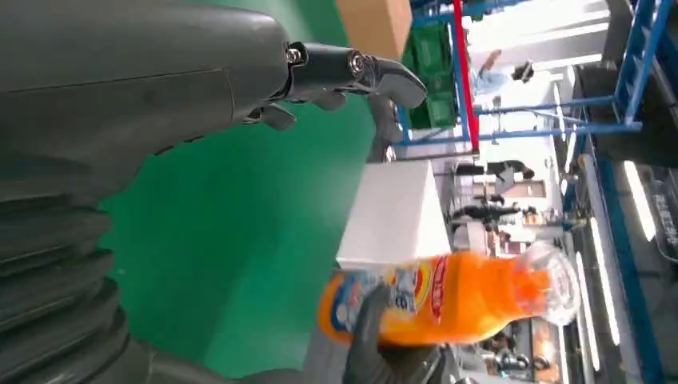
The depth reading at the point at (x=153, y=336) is 34.7 centimeters.
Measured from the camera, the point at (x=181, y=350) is 37.5 centimeters away.
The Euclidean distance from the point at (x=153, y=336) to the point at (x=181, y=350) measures 4.2 centimeters.
